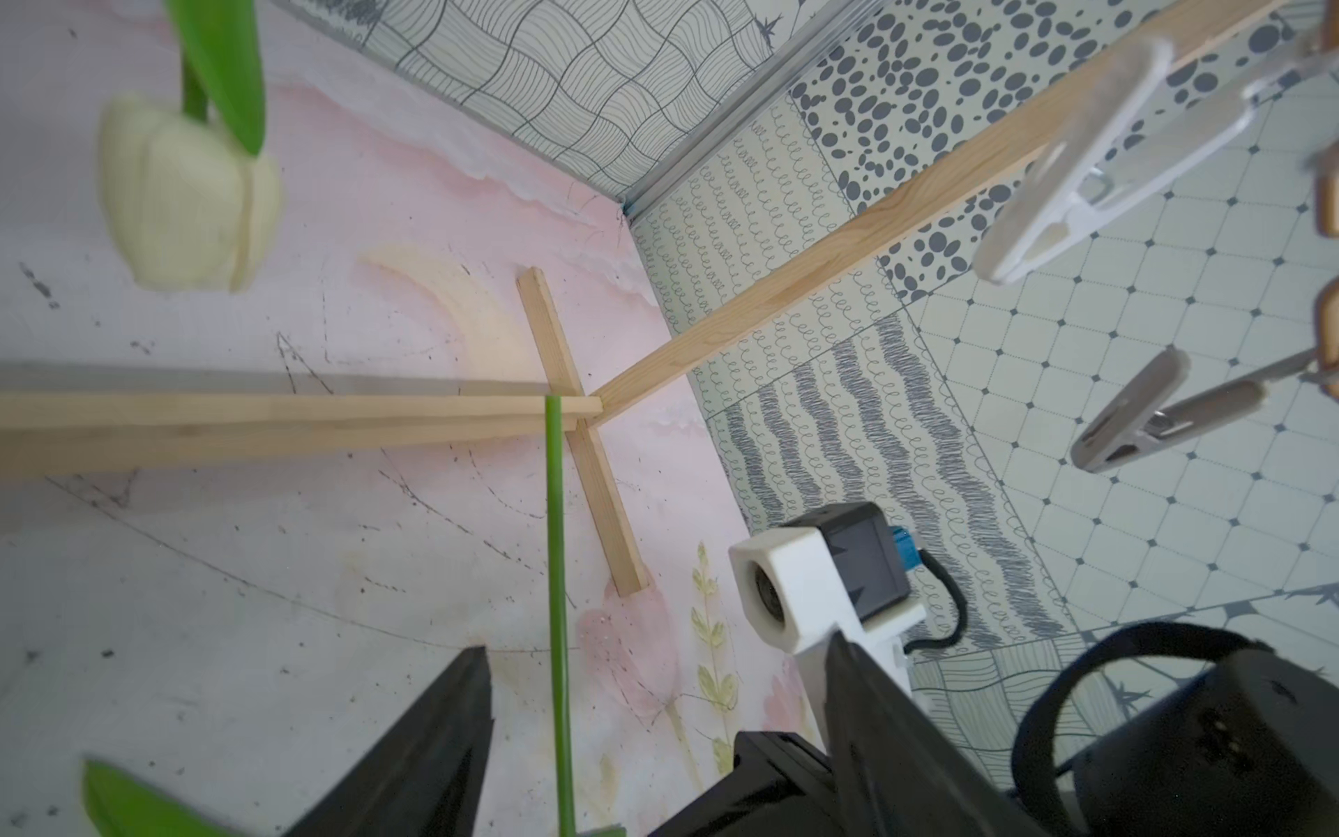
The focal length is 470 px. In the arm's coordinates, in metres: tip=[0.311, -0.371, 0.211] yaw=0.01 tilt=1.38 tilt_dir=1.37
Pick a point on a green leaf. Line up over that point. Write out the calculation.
Green leaf: pixel (127, 809)
Spot straight below the gripper: (301, 804)
Gap right in the image: about -0.051 m
Gap up in the image: about -0.007 m
Image right, in the arm's axes = (cos(yaw), sin(yaw)) = (cos(0.01), sin(0.01)) = (1.000, 0.010)
Image up, in the arm's axes = (-sin(yaw), cos(yaw)) = (-0.010, 1.000)
Move = gap right * image right + gap up * image up = -0.051 * (1.000, 0.010) + (-0.007) * (-0.010, 1.000) = (-0.051, -0.008) m
Target = tip + move = (0.311, -0.371) + (-0.051, -0.008) = (0.260, -0.379) m
Distance to move = sqrt((-0.051)^2 + (-0.008)^2) = 0.052 m
Lined up before moving (within 0.02 m)? 0.052 >= 0.02, so no
